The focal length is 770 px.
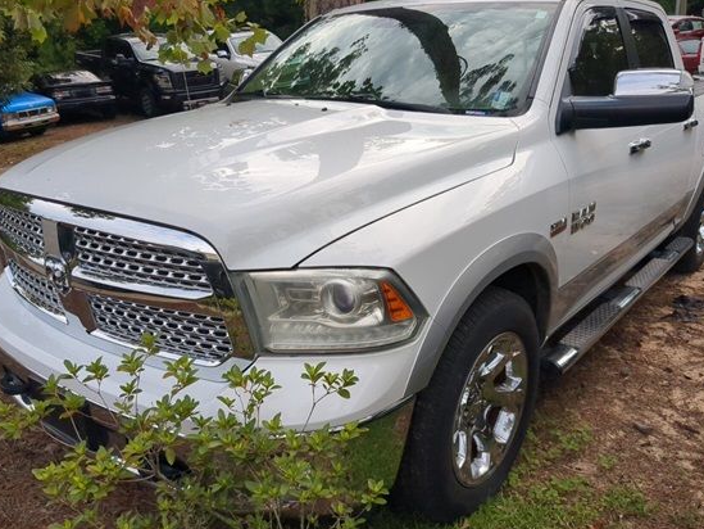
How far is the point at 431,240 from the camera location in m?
2.40

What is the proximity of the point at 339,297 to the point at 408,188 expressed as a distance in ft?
1.74

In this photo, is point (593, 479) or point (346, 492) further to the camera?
point (593, 479)

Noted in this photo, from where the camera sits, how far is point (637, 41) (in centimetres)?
435

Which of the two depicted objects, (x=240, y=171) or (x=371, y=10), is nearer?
(x=240, y=171)

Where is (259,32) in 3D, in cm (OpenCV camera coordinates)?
(-52, -130, 432)

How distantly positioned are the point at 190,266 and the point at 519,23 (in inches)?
83.9

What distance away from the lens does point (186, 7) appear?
141 inches

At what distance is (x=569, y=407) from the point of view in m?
3.69

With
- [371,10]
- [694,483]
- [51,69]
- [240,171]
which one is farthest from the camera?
[51,69]

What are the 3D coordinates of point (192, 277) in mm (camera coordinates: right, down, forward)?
(-459, 39, 2224)

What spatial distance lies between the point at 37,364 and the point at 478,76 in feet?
6.97

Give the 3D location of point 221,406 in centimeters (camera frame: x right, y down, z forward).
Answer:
(-38, 41, 222)

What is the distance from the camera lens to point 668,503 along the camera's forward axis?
296 cm

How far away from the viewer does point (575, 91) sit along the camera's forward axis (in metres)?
3.46

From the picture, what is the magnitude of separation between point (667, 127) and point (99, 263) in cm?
320

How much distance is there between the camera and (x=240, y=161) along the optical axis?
2615 mm

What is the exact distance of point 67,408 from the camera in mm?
2093

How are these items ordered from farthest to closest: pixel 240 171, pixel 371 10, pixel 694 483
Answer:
pixel 371 10
pixel 694 483
pixel 240 171

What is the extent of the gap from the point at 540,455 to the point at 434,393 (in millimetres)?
1069

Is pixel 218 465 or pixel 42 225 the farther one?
pixel 42 225

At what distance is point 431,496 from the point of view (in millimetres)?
2569

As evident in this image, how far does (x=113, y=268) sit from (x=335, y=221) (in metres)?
0.70
